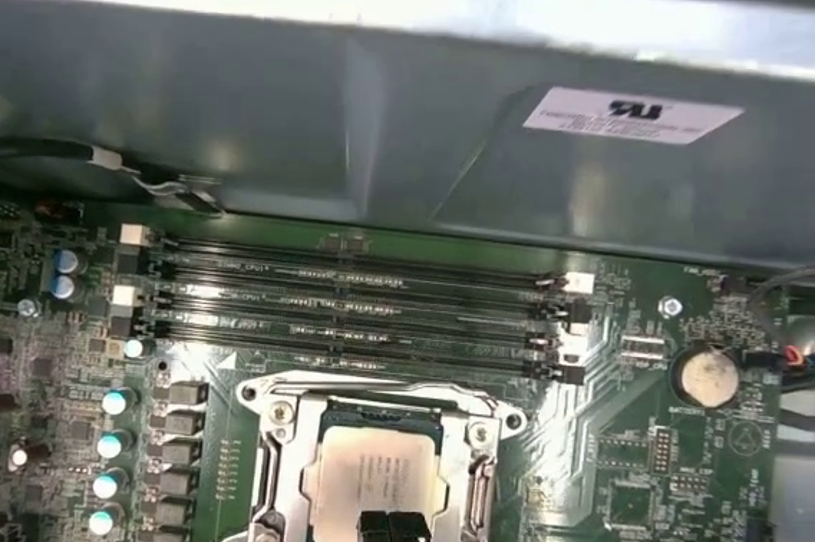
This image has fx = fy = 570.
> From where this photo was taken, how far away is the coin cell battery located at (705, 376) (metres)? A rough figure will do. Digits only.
0.20
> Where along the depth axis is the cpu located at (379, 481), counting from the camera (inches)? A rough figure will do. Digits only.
8
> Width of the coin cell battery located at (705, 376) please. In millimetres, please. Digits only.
24
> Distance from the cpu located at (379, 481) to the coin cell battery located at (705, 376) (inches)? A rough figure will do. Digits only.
5
